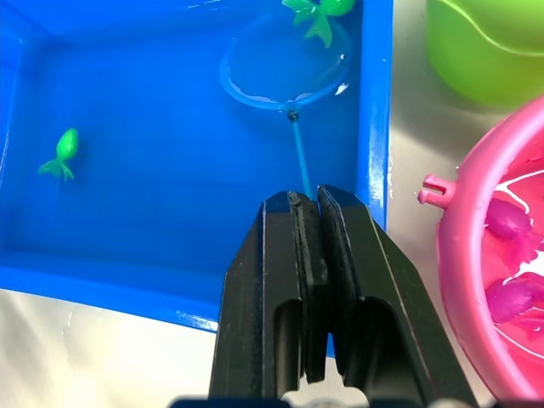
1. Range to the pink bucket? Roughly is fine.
Approx. 9 cm.
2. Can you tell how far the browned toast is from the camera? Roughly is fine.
No browned toast in view.
